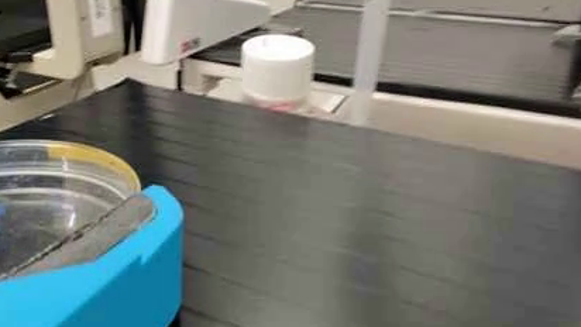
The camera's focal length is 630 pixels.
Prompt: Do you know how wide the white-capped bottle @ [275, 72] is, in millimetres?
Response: 42mm

